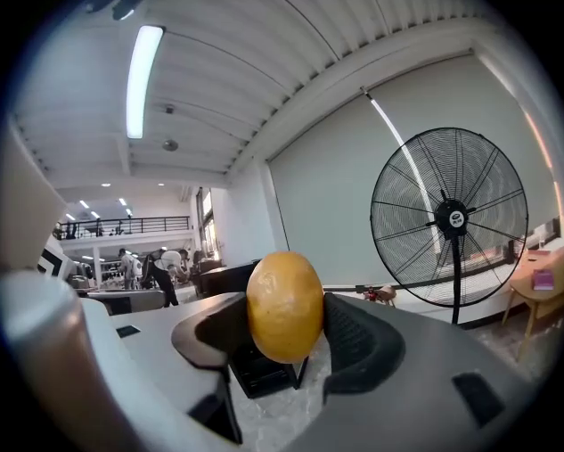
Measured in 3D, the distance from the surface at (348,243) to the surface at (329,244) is 0.3 meters.
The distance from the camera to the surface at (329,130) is 1.6 meters.
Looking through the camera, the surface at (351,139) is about 1.4 meters away.
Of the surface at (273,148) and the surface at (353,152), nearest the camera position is the surface at (353,152).
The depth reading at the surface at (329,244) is 1.7 meters.
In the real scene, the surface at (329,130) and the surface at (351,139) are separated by 0.4 meters, point to point.
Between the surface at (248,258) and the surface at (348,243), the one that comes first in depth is the surface at (348,243).
